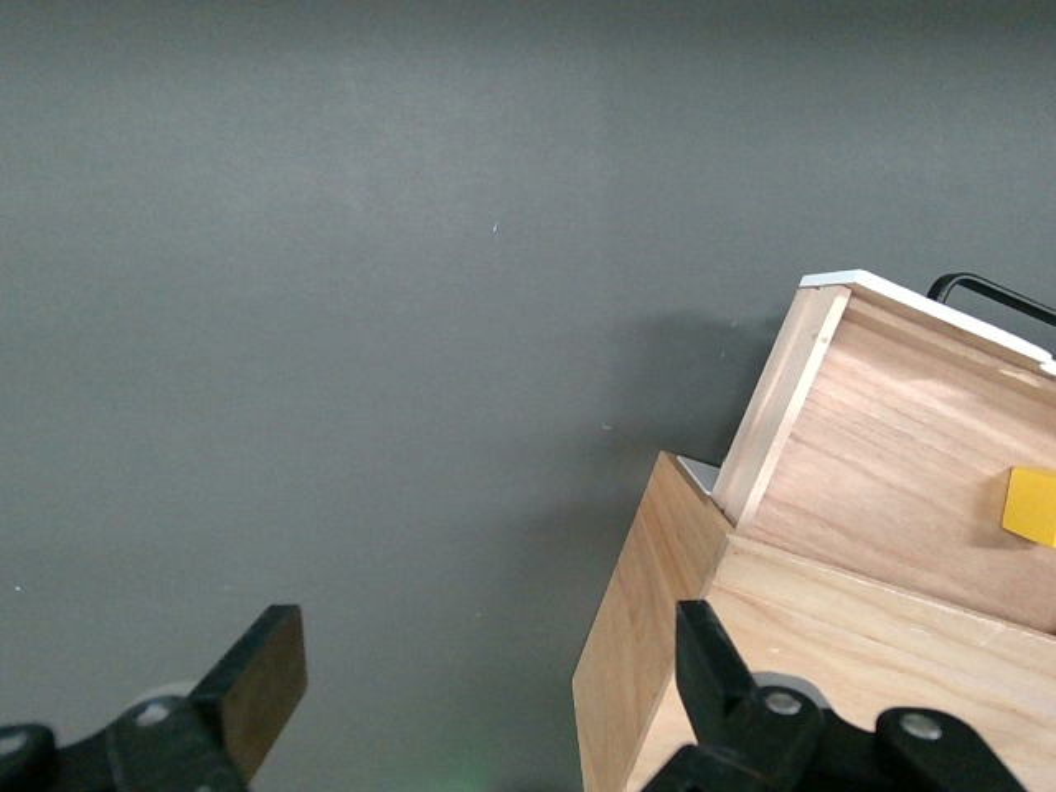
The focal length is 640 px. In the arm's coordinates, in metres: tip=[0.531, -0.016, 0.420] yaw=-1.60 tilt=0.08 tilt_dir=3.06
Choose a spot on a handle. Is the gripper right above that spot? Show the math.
Handle: pixel (977, 284)
Going straight down, the gripper lands at: (524, 390)
Error right in the picture ≈ 0.312 m
Error up in the picture ≈ 0.089 m
Picture right, in the arm's axes = (cos(yaw), sin(yaw)) = (cos(-1.60), sin(-1.60)) = (-0.029, -1.000)
Picture up, in the arm's axes = (-sin(yaw), cos(yaw)) = (1.000, -0.029)
Move = error right · picture right + error up · picture up = 0.312 · (-0.029, -1.000) + 0.089 · (1.000, -0.029) = (0.080, -0.315) m
Target = tip + move = (0.531, -0.016) + (0.080, -0.315) = (0.611, -0.331) m
Length of the move = √(0.080² + (-0.315)²) = 0.325 m
Lined up (within 0.02 m)? 0.325 ≥ 0.02, so no
